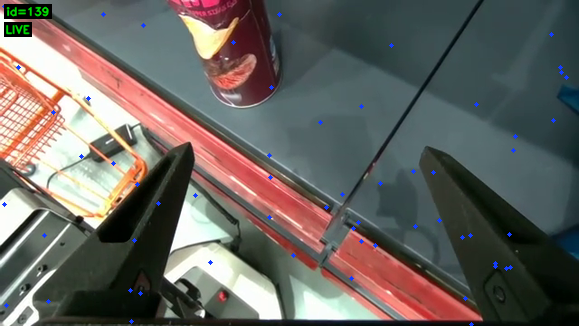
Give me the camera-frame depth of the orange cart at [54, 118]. about 86 cm
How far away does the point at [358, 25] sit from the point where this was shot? about 30 cm
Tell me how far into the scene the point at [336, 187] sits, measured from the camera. about 24 cm
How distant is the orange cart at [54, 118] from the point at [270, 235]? about 79 cm
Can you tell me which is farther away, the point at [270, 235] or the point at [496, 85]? the point at [270, 235]
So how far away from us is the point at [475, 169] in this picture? about 24 cm
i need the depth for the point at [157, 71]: about 30 cm
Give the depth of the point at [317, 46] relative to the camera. about 30 cm
